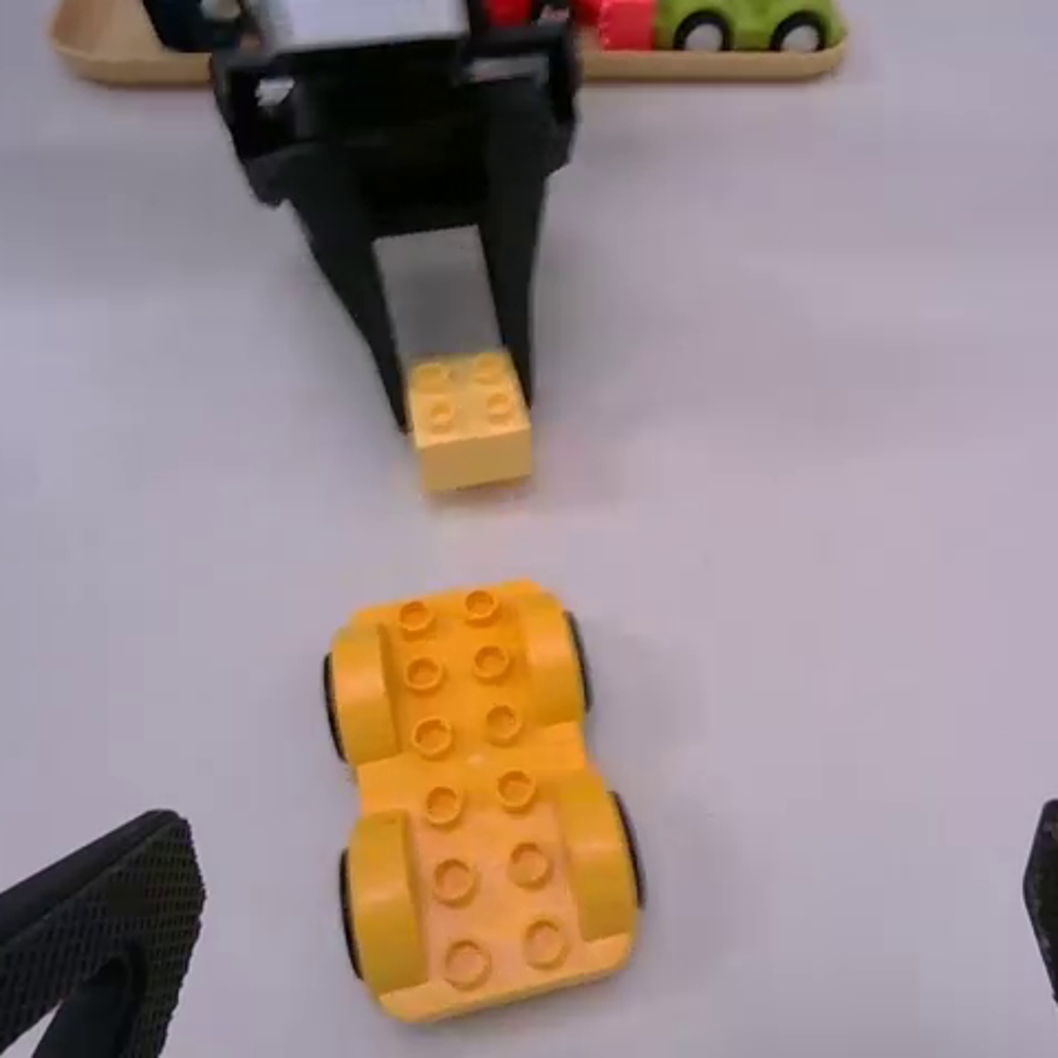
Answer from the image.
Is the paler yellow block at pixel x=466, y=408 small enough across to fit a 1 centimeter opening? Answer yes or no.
no
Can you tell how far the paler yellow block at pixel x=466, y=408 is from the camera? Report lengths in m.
approximately 0.25 meters
